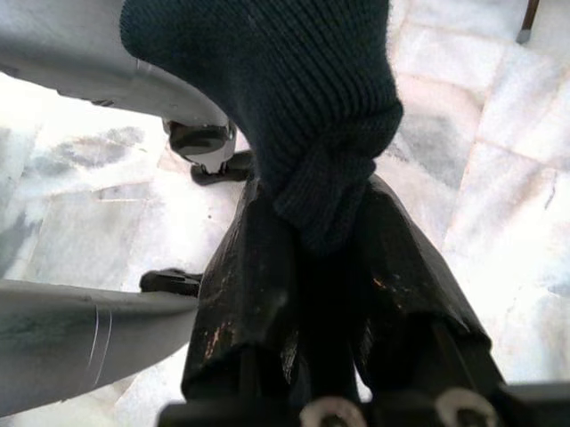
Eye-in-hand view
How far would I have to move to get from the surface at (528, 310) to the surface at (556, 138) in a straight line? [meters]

Approximately 0.383 meters.

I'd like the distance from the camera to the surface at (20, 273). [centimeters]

It's about 80.0 centimeters away.

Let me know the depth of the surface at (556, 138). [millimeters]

I'd estimate 787 millimeters.

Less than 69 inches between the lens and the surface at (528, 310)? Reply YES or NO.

YES

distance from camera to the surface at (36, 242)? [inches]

31.8 inches from the camera.

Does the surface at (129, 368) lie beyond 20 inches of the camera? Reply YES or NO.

NO

